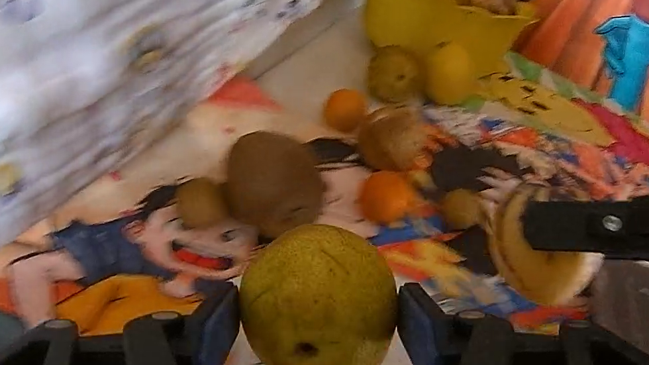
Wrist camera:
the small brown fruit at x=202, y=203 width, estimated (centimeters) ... 2.7
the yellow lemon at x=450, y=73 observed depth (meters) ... 0.434
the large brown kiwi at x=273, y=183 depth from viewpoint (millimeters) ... 237
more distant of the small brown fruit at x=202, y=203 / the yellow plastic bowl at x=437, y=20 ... yellow plastic bowl
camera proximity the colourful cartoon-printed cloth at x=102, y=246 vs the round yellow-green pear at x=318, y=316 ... round yellow-green pear
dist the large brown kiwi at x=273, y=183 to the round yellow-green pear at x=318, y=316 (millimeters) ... 126
